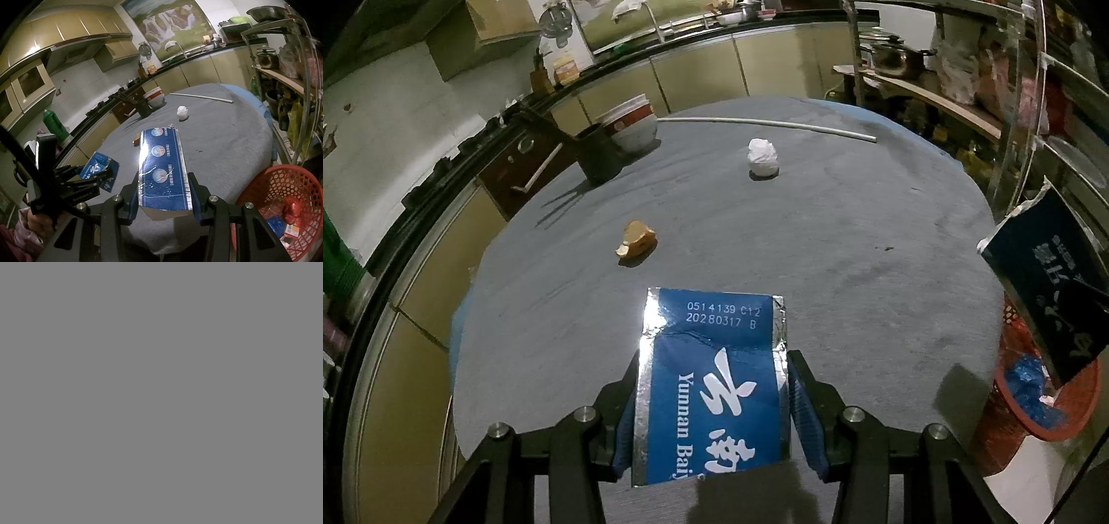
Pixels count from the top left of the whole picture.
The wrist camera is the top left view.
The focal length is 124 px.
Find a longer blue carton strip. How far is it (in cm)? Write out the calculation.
Position in the image: (163, 166)
Opposite edges: (138, 171), (185, 168)
Size in pixels = sqrt((185 - 138)^2 + (171 - 168)^2) = 47 px
Actual size: about 4.3 cm
Depth = focal length * actual size / size in pixels = 124 * 4.3 / 47 = 11.3 cm
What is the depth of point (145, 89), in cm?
147.4
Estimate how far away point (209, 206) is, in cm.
7.2
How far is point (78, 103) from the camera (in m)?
1.195
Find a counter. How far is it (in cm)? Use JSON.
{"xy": [232, 145], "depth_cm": 25.6}
